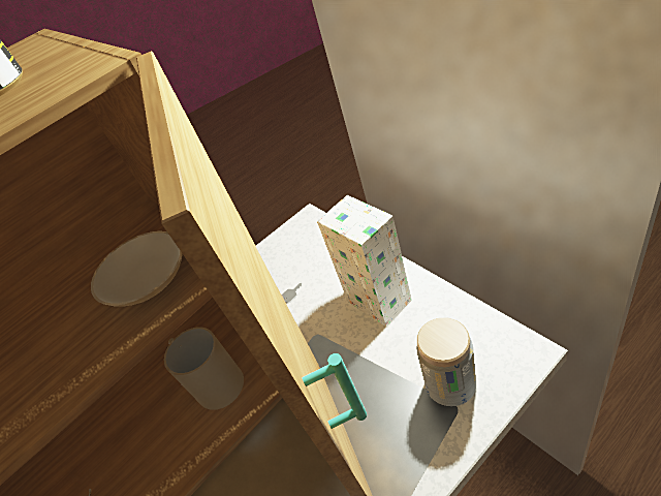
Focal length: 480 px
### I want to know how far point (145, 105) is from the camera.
12.5 in

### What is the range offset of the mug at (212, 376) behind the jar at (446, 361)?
4.2 in

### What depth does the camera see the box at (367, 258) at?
25.4 in

